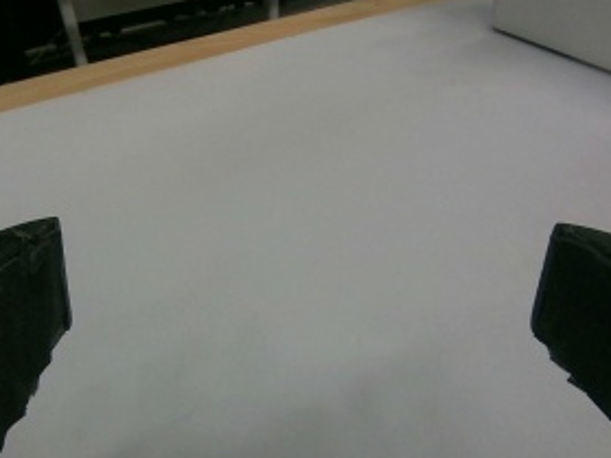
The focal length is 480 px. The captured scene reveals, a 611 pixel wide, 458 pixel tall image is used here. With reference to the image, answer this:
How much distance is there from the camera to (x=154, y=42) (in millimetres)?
1931

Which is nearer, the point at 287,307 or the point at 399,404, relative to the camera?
the point at 399,404

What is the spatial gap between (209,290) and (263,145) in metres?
0.12

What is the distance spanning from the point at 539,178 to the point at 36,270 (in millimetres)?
289

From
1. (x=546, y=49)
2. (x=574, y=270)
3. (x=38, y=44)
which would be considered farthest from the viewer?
(x=38, y=44)

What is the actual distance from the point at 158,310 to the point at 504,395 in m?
0.15

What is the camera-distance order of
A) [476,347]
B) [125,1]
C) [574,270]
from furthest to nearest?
[125,1]
[476,347]
[574,270]

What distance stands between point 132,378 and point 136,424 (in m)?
0.02

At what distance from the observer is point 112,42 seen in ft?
6.32

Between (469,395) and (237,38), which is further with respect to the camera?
(237,38)

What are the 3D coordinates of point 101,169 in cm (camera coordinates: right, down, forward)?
(-12.8, -3.7, 28.7)

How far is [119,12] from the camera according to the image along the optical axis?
5.102 feet

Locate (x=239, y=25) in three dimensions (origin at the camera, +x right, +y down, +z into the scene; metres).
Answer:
(-0.296, -0.908, 2.083)

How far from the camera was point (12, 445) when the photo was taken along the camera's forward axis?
0.540ft

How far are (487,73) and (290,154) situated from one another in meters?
0.20

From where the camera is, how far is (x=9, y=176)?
0.28 metres

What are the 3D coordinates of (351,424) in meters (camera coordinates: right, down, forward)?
(0.016, 0.072, 0.180)

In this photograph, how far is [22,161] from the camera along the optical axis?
0.29 meters

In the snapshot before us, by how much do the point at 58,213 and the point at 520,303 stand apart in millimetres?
242

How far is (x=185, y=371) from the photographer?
7.53 inches

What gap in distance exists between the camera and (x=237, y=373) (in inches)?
7.58

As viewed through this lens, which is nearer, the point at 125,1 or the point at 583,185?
the point at 583,185

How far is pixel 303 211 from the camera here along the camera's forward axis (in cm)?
26.6
